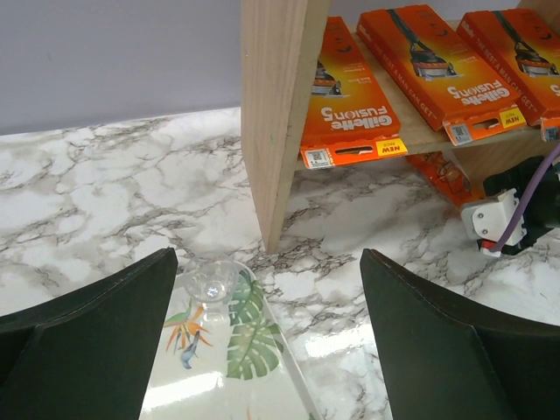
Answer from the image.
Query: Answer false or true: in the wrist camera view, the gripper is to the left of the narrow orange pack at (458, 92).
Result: True.
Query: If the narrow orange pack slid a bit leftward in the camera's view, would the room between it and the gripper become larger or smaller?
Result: Smaller.
